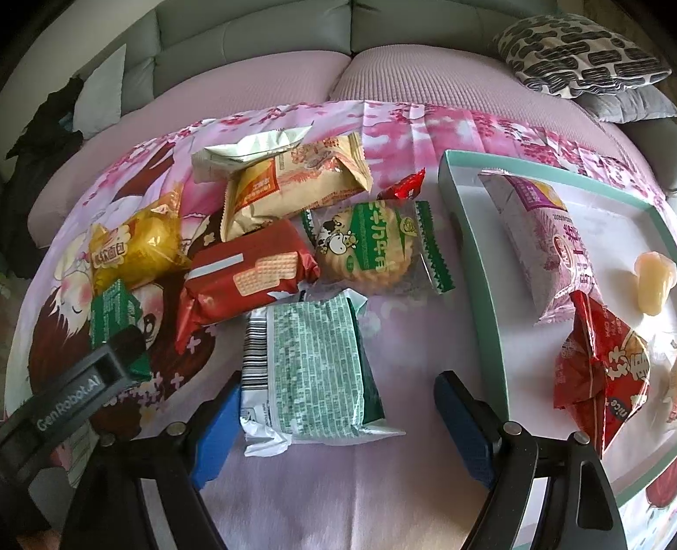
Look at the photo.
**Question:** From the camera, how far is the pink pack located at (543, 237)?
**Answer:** around 4.2 in

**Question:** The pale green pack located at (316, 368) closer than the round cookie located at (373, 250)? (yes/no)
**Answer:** yes

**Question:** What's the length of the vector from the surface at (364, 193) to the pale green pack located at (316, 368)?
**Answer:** around 4.7 in

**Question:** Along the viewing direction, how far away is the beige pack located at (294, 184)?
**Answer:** around 5.8 in

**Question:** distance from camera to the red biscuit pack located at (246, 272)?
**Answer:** around 4.5 in

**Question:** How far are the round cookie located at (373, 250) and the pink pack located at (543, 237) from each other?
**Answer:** around 3.5 in

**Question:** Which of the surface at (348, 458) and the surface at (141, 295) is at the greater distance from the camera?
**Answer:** the surface at (141, 295)

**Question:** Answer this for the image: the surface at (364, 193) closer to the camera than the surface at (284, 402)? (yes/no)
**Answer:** no

